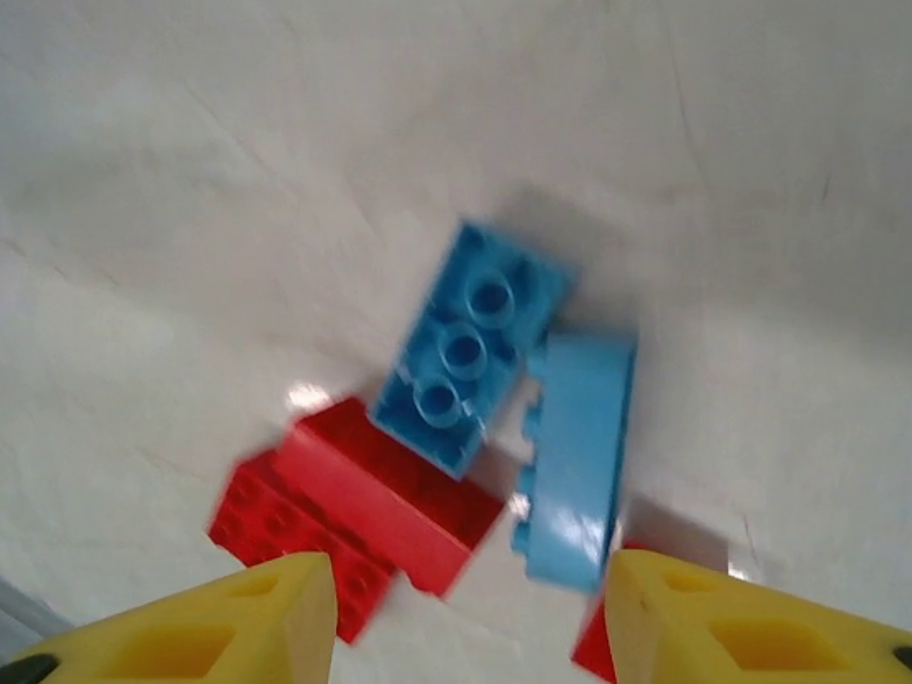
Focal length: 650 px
Input: Robot: what's my move to the small blue brick at (492, 299) in my own frame, on all axes, in centimeters?
Output: To get to the small blue brick at (492, 299): 0.7 cm right, 0.8 cm up and 8.9 cm forward.
